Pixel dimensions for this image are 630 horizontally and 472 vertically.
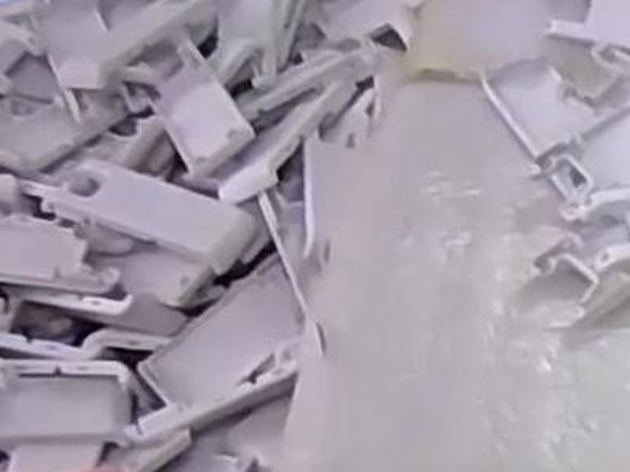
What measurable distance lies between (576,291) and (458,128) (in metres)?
0.13

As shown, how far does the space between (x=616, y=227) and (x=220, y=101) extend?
229mm

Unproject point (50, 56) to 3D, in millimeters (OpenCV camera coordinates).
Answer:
(-152, -104, 725)

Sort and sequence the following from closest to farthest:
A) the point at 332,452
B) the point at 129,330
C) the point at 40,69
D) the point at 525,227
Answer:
the point at 332,452 < the point at 525,227 < the point at 129,330 < the point at 40,69

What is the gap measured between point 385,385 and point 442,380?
23 millimetres

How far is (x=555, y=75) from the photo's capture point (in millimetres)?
618

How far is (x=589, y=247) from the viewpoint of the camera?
1.757 ft

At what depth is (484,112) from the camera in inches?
24.50

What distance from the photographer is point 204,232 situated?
610 mm

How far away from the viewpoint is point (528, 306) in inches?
20.44

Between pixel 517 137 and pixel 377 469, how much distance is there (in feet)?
0.63

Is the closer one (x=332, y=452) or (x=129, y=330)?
(x=332, y=452)

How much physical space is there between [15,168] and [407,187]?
0.22 meters

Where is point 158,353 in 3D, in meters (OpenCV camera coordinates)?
(-0.076, 0.058, 0.617)

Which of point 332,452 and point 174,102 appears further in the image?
point 174,102

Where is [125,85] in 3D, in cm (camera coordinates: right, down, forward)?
(-10.4, -8.3, 68.9)

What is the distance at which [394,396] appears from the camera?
1.630 feet

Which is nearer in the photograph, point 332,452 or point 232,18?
point 332,452

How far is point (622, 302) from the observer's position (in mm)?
513

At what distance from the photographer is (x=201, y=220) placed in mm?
618

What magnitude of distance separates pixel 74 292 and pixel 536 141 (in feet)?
0.78

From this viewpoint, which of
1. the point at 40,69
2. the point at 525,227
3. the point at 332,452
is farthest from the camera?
the point at 40,69

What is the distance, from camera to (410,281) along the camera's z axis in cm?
54.0
